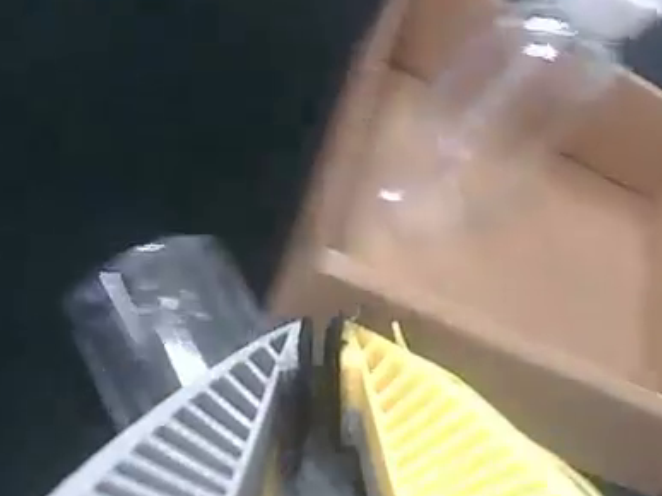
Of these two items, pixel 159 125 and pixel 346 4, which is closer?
pixel 159 125

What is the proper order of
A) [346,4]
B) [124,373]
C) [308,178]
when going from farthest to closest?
[346,4] → [308,178] → [124,373]

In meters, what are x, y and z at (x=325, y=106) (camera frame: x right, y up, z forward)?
(-0.002, 0.057, 0.309)

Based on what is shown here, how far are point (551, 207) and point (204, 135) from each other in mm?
151

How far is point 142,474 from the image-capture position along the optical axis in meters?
0.095

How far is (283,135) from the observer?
11.56 inches

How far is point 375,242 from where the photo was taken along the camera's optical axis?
28.3cm

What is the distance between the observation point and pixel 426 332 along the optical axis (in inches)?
8.48

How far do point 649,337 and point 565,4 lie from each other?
143mm

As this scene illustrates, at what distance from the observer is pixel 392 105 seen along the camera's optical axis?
32.0 cm

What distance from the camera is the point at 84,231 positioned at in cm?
24.4

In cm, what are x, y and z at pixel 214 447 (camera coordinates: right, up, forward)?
(-1.5, -2.5, 10.2)

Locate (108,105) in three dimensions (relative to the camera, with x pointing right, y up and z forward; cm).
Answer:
(-7.6, 4.9, 27.0)

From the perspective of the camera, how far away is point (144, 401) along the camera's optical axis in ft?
0.650

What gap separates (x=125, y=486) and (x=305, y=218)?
161 millimetres

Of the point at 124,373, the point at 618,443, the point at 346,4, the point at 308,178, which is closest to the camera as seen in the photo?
the point at 124,373

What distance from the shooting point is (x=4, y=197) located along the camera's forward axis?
0.240 metres

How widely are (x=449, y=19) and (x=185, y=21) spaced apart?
10.5cm

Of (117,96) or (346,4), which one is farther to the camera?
(346,4)

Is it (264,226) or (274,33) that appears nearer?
(264,226)

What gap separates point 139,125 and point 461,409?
19.4 cm

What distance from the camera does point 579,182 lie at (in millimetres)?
344

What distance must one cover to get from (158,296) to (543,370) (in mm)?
108
